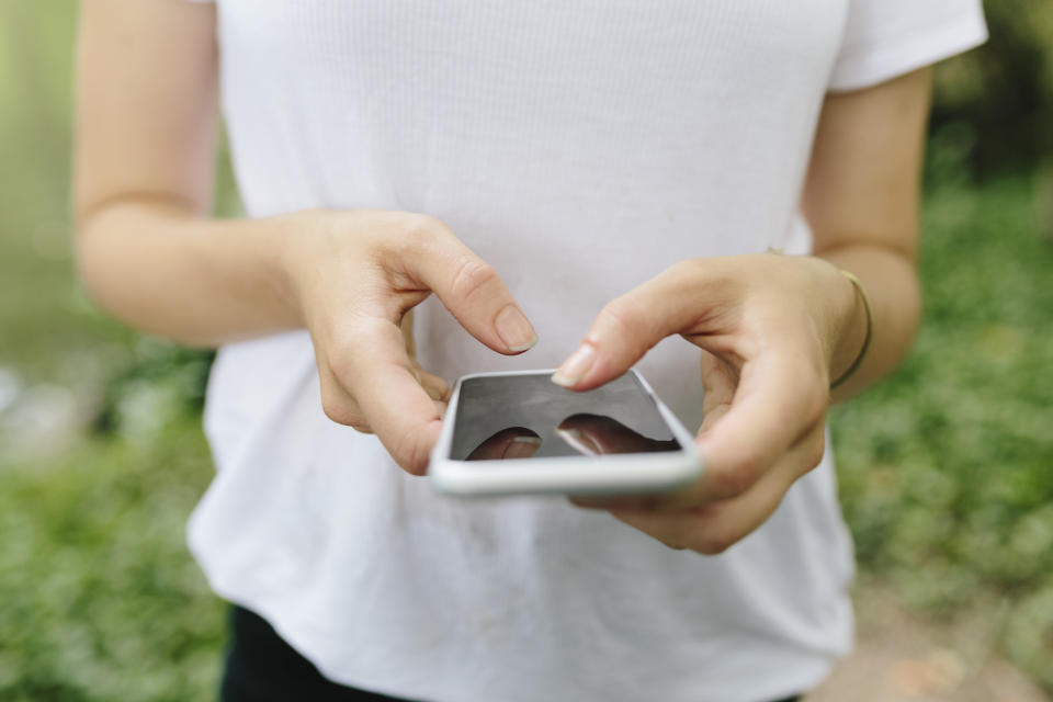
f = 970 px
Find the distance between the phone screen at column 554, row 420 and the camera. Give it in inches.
About 10.7 inches.
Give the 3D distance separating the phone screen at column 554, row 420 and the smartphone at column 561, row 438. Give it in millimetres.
roughly 10 millimetres
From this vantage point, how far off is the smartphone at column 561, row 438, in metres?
Looks like 0.263 metres.
